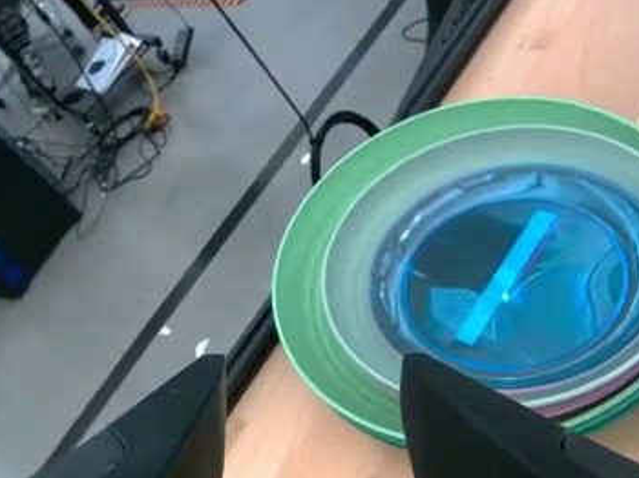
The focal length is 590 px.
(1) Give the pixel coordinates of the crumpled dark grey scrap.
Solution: No crumpled dark grey scrap in view, so I can't say.
